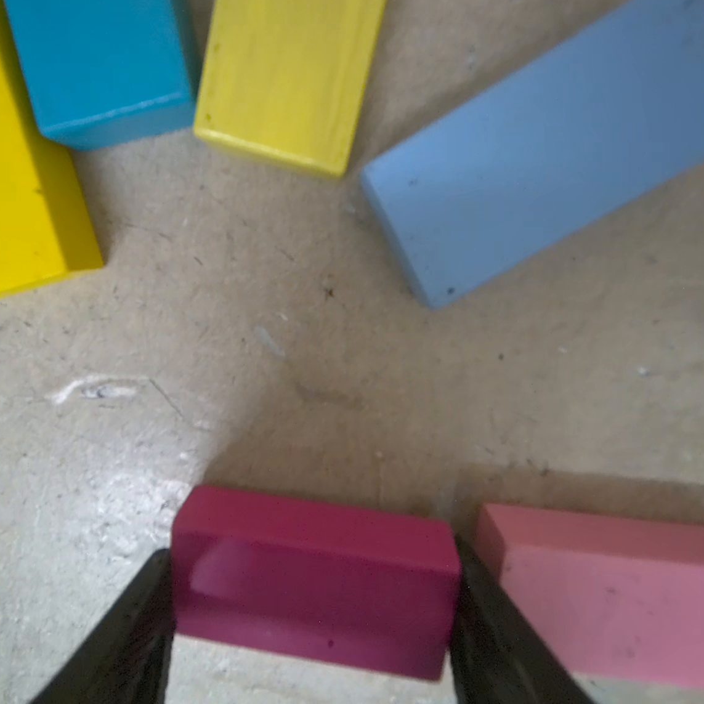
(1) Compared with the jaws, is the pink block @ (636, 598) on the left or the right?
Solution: Easy: right.
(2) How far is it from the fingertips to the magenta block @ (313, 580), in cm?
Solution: About 1.0 cm from the magenta block @ (313, 580).
